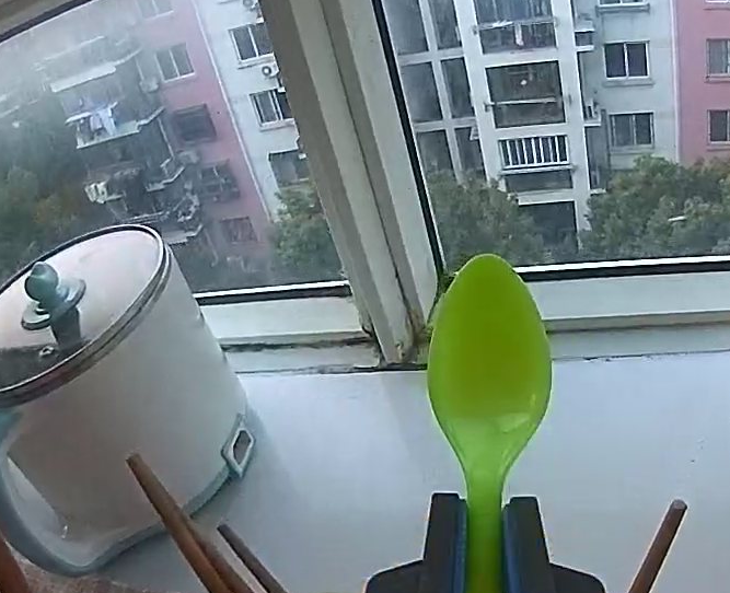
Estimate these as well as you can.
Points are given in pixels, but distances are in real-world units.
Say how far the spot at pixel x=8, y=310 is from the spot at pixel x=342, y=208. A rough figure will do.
10 inches
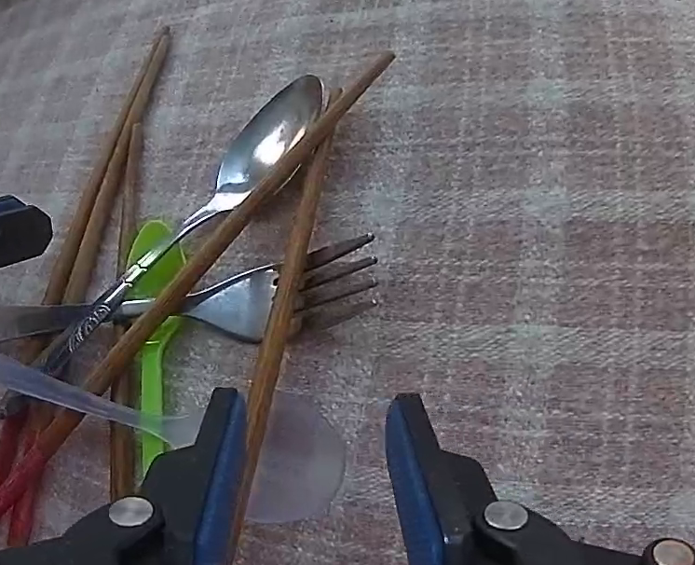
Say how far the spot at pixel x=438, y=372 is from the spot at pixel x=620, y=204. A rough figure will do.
3 inches
